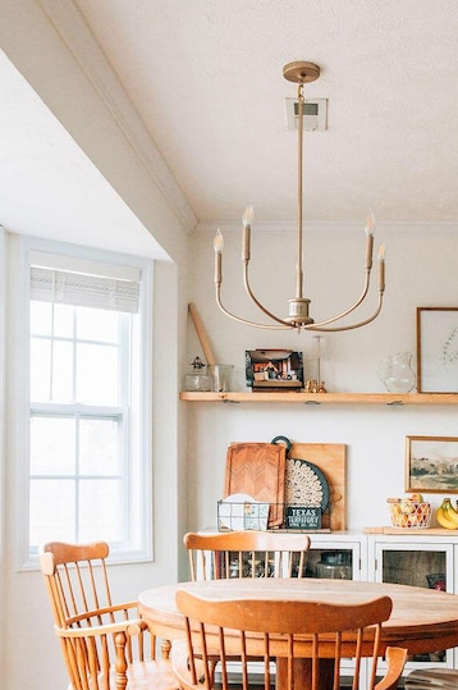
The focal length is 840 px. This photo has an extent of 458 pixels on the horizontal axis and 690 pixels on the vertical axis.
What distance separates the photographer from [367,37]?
2803 mm

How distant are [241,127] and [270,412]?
1.87m

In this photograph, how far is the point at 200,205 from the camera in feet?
15.8

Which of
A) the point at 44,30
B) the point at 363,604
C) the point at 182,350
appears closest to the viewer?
the point at 363,604

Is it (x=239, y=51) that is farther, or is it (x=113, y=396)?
(x=113, y=396)

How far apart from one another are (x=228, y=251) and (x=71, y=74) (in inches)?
91.1

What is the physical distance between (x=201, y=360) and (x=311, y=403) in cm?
69

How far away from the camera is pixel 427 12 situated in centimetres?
263

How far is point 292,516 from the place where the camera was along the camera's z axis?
4691mm

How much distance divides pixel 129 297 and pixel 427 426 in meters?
1.88

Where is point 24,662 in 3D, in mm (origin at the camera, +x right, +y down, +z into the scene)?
(-942, 1464, 3821)

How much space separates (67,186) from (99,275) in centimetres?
99

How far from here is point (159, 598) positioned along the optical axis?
278 centimetres

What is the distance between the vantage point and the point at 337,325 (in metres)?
5.01

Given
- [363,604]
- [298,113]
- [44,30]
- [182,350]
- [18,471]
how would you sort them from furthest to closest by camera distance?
[182,350], [18,471], [298,113], [44,30], [363,604]

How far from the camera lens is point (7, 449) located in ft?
12.7

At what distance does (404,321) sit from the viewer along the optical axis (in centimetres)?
494

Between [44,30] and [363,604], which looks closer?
[363,604]

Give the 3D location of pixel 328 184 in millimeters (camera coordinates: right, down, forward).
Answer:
(508, -806, 4336)

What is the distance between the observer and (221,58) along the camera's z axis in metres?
3.00

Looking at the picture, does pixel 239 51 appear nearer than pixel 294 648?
No

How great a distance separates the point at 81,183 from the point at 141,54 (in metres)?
0.57

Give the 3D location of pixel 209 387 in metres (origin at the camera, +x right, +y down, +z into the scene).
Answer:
(-0.11, 0.25, 4.81)
